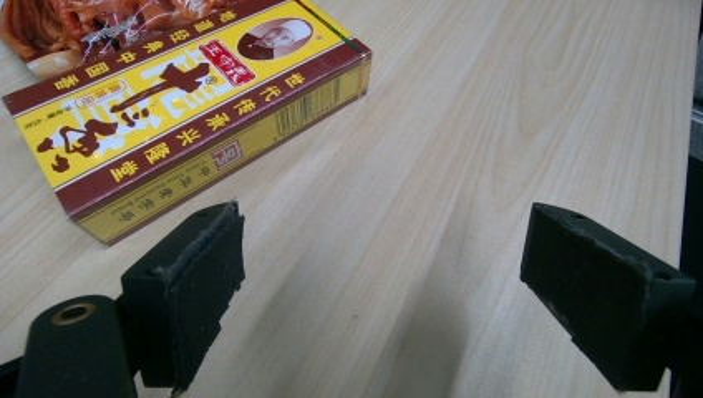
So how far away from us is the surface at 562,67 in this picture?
It's about 18.6 centimetres away.
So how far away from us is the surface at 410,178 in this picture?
It's about 14.6 centimetres away.
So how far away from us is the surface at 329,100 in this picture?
It's about 15.0 centimetres away.
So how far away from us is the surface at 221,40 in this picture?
It's about 14.3 centimetres away.
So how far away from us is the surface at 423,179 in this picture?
It's about 14.6 centimetres away.
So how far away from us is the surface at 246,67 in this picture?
It's about 13.7 centimetres away.
